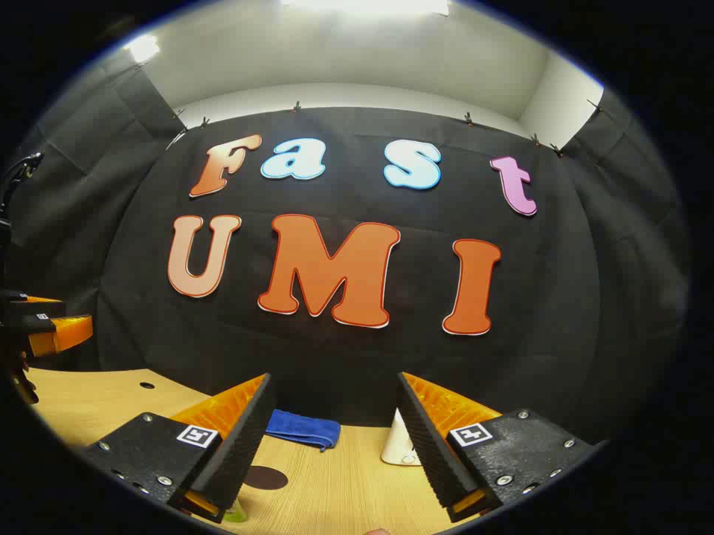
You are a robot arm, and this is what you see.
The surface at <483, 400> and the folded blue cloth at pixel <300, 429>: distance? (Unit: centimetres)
About 54.0 cm
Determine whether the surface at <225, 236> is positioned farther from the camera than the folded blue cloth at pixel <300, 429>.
Yes
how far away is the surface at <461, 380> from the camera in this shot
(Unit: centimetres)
About 56.6 cm
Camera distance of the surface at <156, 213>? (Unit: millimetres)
About 740 mm
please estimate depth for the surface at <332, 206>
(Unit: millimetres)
About 738 mm
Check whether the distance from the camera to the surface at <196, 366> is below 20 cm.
No
